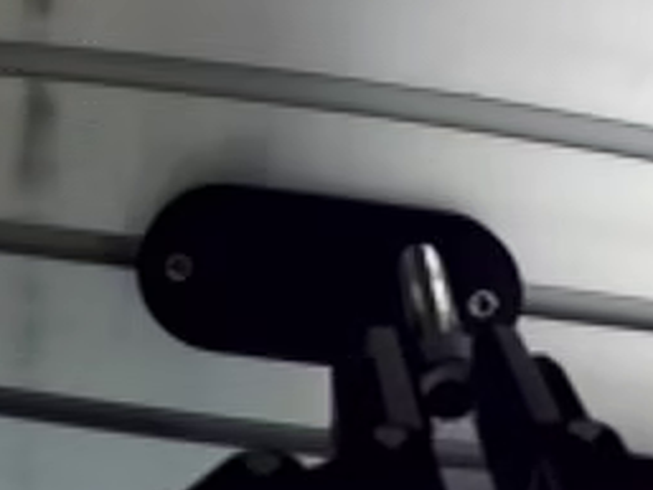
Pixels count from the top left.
(1) Is distance camera to point (481,280) smaller than 200 millimetres?
A) Yes
B) No
Solution: B
(2) How far away does point (552,326) sit from the point where this was shot?
A) 276 millimetres
B) 134 millimetres
Solution: A
(3) Find the distance between point (229,168) and the camera.
A) 261 millimetres
B) 817 millimetres
C) 382 millimetres
D) 558 millimetres
Solution: A
(4) Can you tell if point (194,422) is more than 420 millimetres away from the camera?
A) Yes
B) No
Solution: B
(5) How much distance separates the camera from point (311,138)?
A) 120 millimetres
B) 261 millimetres
Solution: B
